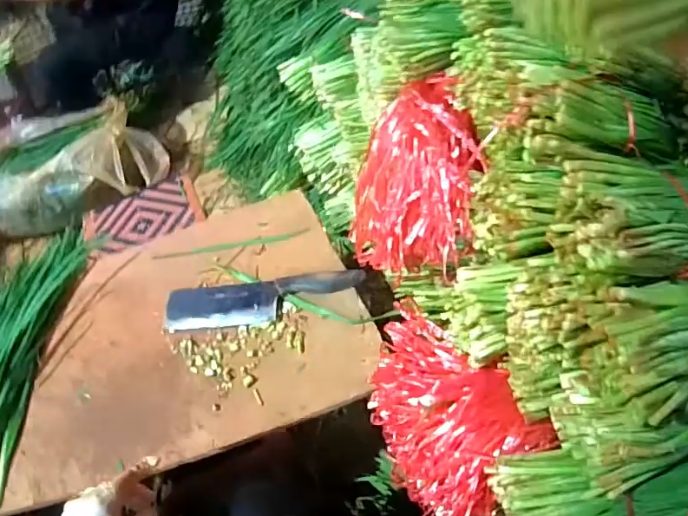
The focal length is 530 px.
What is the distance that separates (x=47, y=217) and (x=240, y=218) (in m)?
0.84

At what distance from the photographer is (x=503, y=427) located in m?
0.47

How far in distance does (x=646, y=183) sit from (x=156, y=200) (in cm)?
96.4

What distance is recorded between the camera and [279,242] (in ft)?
2.68

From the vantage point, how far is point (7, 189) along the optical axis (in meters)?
1.30

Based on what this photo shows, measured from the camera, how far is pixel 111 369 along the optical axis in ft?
2.23

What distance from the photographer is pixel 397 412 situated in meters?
0.52

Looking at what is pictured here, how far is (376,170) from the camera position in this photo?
23.08 inches

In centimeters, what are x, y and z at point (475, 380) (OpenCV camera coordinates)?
(13.2, 12.5, 51.9)

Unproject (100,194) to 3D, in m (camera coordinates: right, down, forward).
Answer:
(-0.676, -0.174, 1.366)

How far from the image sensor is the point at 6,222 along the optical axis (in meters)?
1.32

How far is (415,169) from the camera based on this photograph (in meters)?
0.56

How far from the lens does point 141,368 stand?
68.1 centimetres

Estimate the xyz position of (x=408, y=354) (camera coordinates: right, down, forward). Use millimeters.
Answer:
(68, 102, 553)

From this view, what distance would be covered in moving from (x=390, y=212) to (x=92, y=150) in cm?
107.3
